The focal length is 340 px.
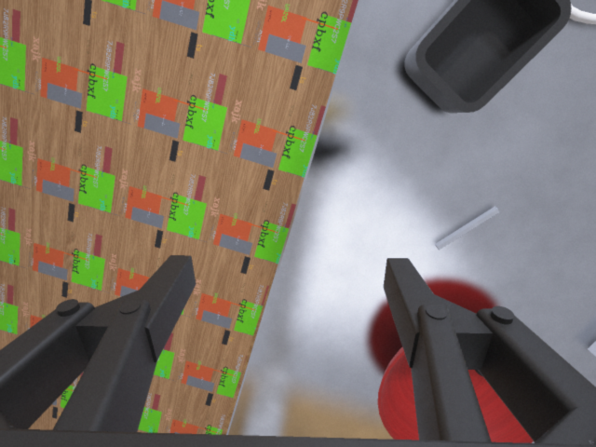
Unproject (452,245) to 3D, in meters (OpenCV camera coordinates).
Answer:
(0.149, 0.021, 0.326)

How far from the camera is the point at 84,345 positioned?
8.1cm

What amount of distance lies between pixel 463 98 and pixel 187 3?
114.7 centimetres

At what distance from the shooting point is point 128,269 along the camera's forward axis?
56.19 inches

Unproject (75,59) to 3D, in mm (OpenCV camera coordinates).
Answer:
(-782, -579, 1187)

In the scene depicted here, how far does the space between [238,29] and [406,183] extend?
1.05 metres

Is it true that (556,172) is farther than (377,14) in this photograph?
Yes

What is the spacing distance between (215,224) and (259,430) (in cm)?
99.4

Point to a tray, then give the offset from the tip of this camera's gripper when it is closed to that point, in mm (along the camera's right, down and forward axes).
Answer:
(481,48), offset (151, -156, 164)

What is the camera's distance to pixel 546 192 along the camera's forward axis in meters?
0.30

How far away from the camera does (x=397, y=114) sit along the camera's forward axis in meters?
0.29

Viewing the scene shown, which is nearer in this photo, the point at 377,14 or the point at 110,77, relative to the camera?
the point at 377,14

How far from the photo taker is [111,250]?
140.6cm

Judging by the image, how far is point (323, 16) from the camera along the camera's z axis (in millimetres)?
1090

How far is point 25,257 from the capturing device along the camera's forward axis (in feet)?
4.75

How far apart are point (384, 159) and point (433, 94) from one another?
0.214 ft

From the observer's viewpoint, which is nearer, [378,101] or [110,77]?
[378,101]

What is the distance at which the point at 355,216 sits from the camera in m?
0.33
